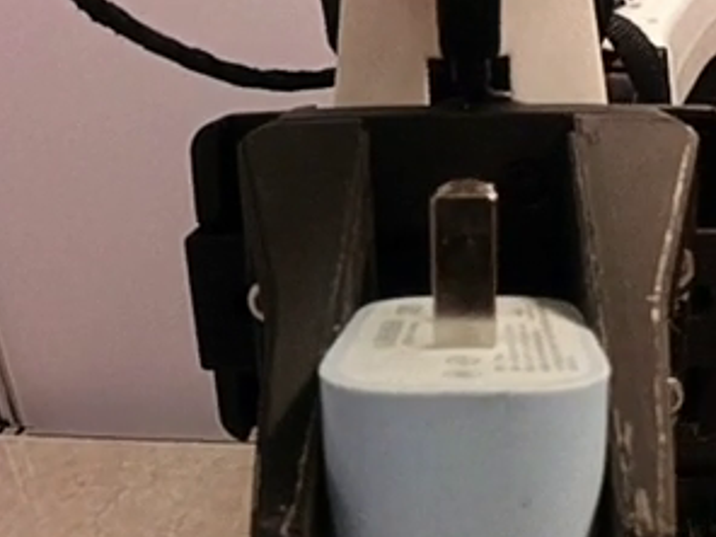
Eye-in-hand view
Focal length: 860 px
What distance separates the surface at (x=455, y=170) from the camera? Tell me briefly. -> The distance from the camera to the surface at (x=455, y=170) is 0.133 meters.
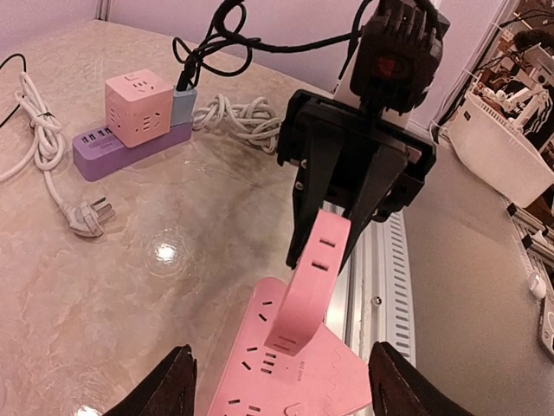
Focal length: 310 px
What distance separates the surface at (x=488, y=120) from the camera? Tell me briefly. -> The distance from the camera to the surface at (x=488, y=120) is 0.578 meters.
